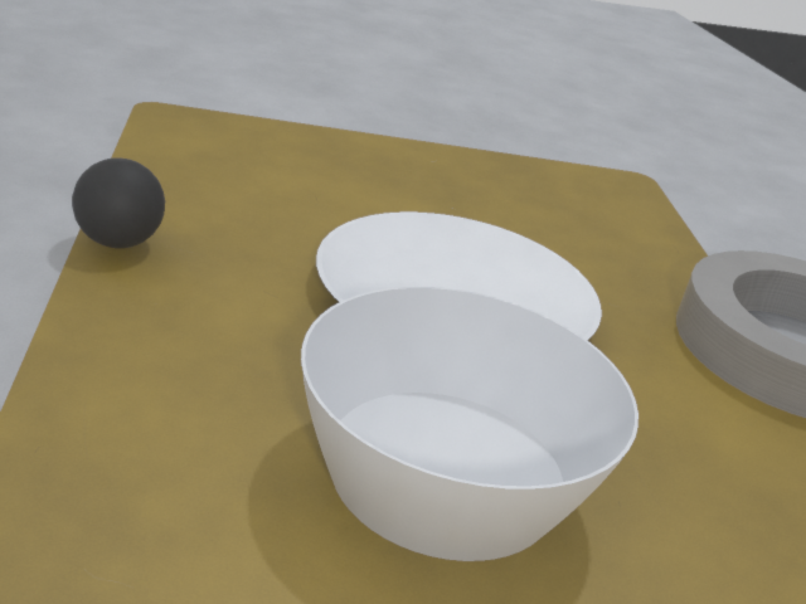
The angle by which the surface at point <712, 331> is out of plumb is 0°.
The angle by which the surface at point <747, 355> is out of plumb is 0°.
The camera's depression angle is 30°.
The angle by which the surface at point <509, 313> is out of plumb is 13°.
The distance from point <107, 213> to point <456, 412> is 0.172 m.
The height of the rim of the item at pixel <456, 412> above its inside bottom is 0.039 m.
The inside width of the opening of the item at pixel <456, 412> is 0.111 m.
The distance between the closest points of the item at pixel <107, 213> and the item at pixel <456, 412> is 0.122 m.
